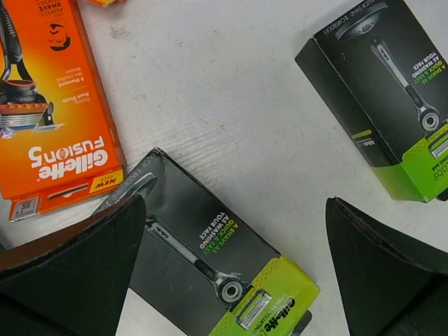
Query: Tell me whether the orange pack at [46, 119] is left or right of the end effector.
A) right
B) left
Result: B) left
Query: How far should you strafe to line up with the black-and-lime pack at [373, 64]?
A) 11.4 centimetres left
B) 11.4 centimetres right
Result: B) 11.4 centimetres right
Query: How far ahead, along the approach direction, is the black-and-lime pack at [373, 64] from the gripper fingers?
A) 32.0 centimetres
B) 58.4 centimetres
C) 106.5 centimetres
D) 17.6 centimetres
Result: D) 17.6 centimetres
